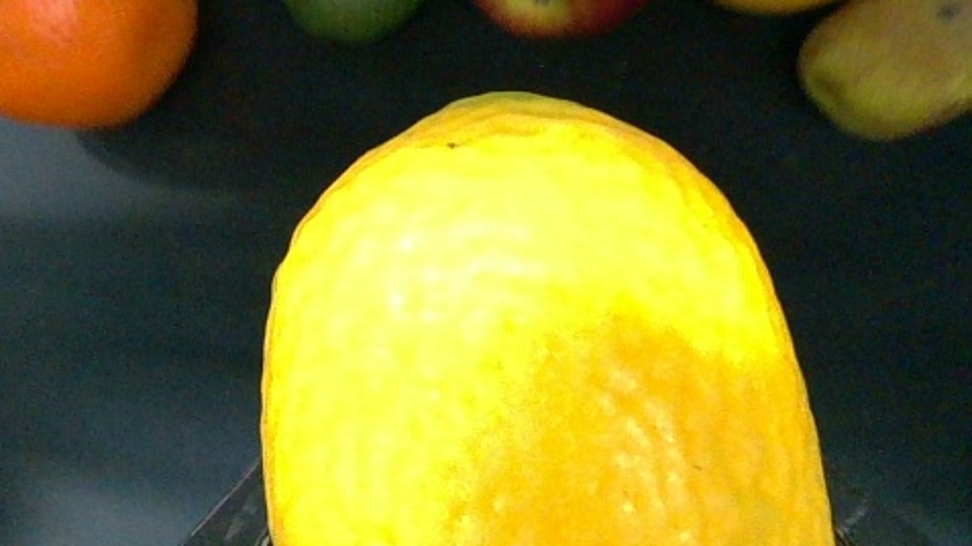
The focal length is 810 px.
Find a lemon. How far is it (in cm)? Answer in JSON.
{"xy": [547, 432], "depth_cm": 6.3}
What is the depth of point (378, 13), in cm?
29.9
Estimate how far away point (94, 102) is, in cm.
28.6
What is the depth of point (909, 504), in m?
0.261
